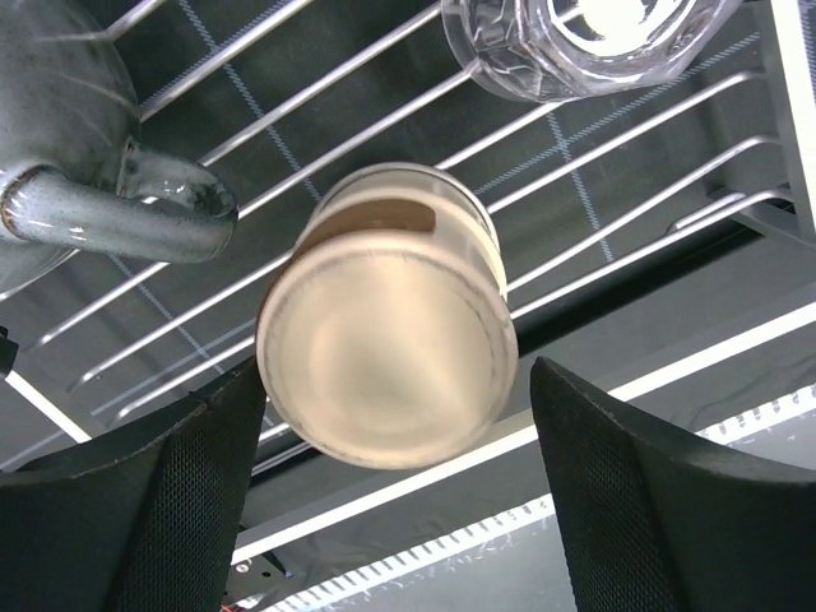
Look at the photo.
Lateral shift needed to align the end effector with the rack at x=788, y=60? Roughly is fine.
0.12 m to the right, roughly.

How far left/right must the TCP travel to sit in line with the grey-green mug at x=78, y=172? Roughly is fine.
Approximately 0.08 m to the left.

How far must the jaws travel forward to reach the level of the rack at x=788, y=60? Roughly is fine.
Still 0.07 m.

